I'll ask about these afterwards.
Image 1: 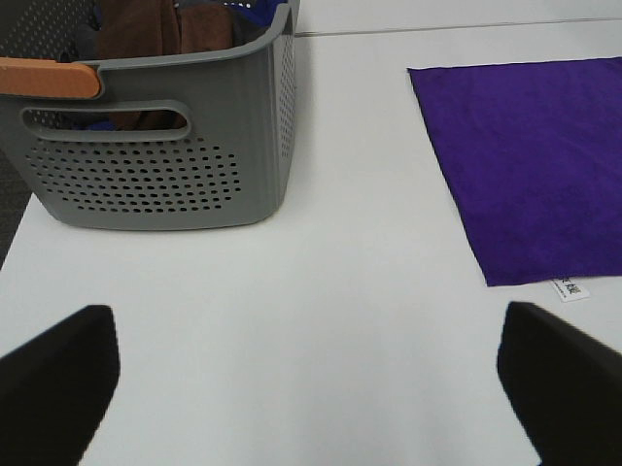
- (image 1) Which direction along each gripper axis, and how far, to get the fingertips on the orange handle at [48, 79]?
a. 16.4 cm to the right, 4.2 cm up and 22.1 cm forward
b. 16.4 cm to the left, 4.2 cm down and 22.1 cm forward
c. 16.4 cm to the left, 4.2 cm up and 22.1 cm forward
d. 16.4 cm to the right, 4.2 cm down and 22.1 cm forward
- c.
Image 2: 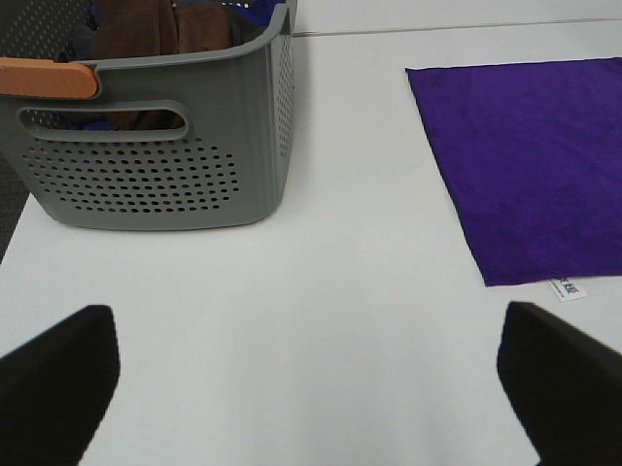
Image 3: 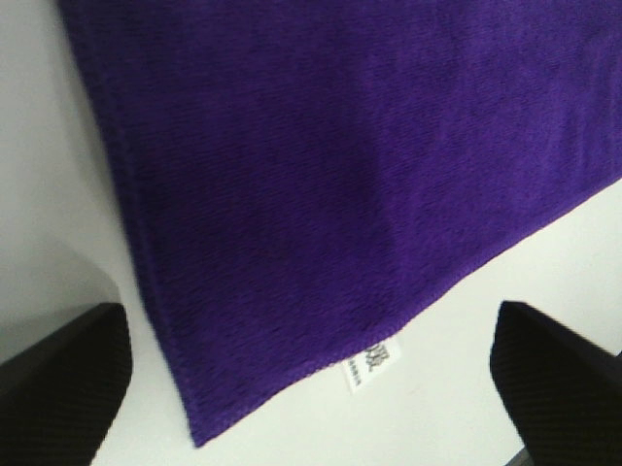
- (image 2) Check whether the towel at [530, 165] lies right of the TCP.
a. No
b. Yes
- b.
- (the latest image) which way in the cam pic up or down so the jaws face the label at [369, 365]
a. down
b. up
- a.
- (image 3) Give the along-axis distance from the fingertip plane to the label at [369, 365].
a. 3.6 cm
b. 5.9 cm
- a.
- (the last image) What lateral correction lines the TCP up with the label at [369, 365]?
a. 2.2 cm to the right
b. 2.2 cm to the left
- a.
